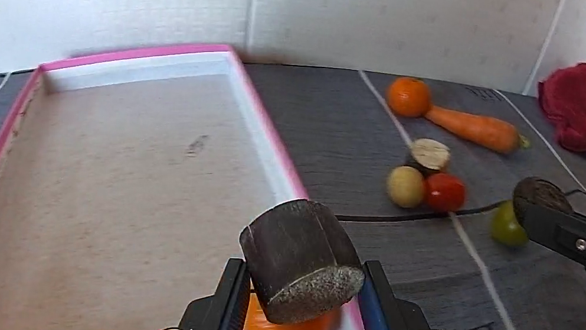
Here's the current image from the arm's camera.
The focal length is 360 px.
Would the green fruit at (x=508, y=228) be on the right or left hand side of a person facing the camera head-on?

left

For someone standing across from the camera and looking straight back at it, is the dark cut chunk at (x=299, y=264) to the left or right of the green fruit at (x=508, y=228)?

right

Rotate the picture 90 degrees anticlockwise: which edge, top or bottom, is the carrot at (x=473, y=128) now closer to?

top

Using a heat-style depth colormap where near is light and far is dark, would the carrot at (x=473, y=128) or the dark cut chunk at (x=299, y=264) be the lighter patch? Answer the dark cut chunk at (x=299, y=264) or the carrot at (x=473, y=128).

the dark cut chunk

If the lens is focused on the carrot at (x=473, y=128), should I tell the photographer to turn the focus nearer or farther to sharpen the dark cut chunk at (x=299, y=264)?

nearer

